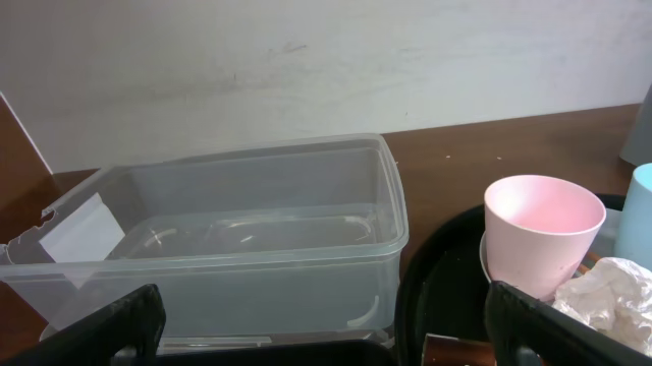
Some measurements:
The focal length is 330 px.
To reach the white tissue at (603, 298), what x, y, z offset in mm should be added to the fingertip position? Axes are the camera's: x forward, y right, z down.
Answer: [142, 201, 49]
